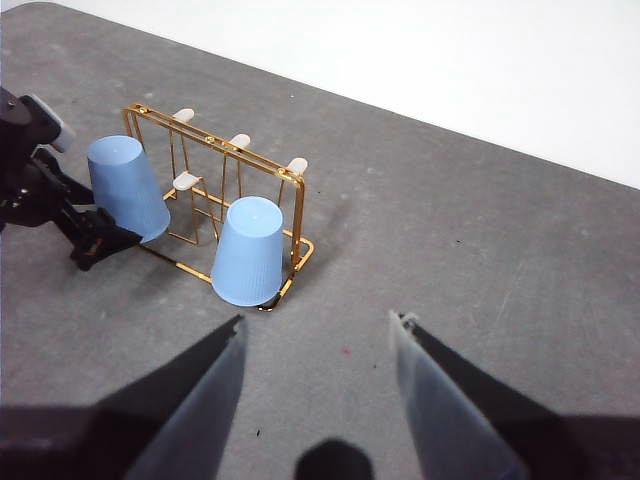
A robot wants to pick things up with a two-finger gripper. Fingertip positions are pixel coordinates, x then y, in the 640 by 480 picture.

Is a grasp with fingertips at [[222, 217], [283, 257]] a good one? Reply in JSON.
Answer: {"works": true}

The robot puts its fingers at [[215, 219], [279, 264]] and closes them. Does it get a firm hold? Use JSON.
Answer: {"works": true}

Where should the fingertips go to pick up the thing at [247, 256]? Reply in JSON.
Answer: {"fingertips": [[212, 240], [291, 240]]}

